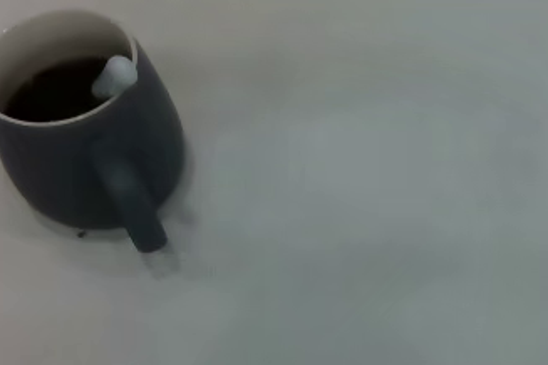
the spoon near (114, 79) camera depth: 50.8 centimetres
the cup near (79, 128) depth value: 49.6 centimetres
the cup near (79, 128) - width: 9.4 centimetres
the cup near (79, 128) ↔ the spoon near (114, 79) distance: 3.2 centimetres
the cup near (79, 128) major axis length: 13.5 centimetres
